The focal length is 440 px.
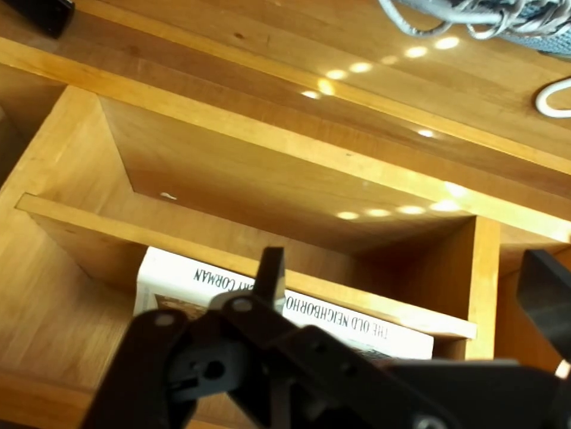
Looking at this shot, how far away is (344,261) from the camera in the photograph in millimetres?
408

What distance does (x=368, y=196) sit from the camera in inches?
11.92

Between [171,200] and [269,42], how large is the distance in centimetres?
17.6

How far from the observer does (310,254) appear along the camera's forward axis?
1.334 ft

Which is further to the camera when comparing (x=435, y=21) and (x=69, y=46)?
(x=69, y=46)

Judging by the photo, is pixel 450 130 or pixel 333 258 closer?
pixel 333 258

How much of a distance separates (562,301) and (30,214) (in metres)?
0.252

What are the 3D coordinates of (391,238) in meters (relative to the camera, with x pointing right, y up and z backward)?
(0.088, -0.019, -0.353)

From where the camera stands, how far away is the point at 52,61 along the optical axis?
0.281 meters

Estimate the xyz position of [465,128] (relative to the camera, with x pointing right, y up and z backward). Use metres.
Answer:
(0.188, 0.090, -0.443)

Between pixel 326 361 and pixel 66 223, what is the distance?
0.204 metres

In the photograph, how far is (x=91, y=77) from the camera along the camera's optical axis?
0.921 ft

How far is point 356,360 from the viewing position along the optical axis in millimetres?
86

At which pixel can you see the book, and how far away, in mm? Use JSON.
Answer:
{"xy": [320, 313], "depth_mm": 253}

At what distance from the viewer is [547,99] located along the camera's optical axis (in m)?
0.383

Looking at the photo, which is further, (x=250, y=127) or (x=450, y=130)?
(x=450, y=130)

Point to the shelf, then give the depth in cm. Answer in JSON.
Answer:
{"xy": [94, 224], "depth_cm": 24.5}

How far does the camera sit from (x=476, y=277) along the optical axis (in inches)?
10.61

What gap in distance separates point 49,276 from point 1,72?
0.130 metres
